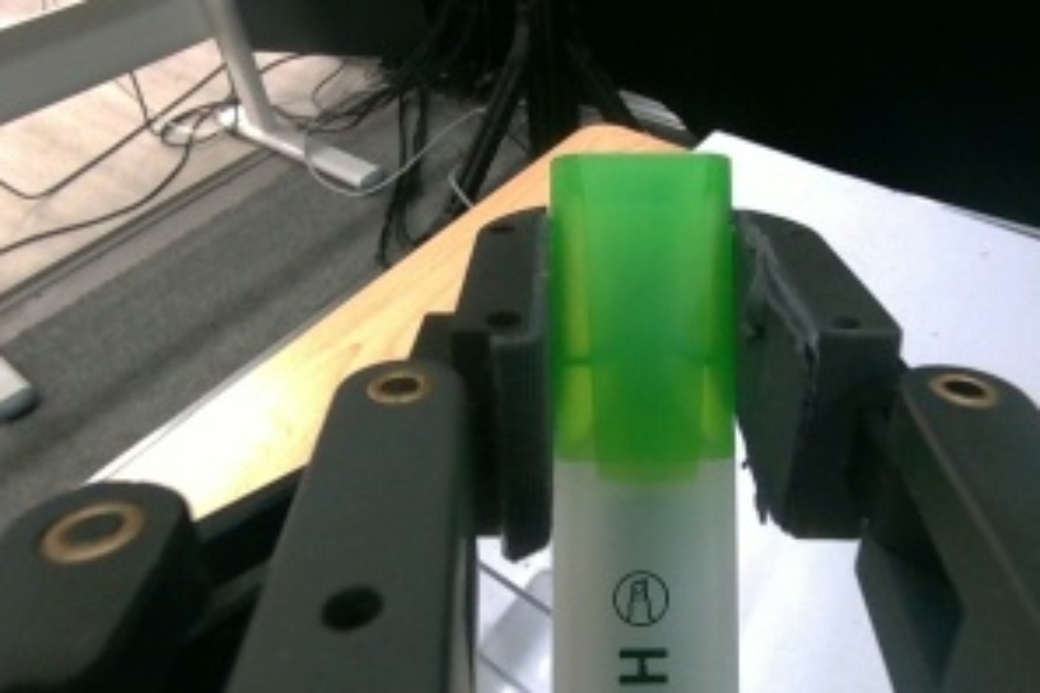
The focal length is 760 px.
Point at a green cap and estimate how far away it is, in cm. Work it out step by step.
Pixel: (642, 204)
Opposite edges: (642, 155), (642, 481)
Apparent size = 481 - 155 = 326 px
True size ~ 4.3 cm
Distance from the camera = focal length * true size / apparent size = 760 * 4.3 / 326 = 10.0 cm
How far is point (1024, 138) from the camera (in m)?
1.008
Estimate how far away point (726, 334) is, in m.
0.103
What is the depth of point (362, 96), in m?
1.934
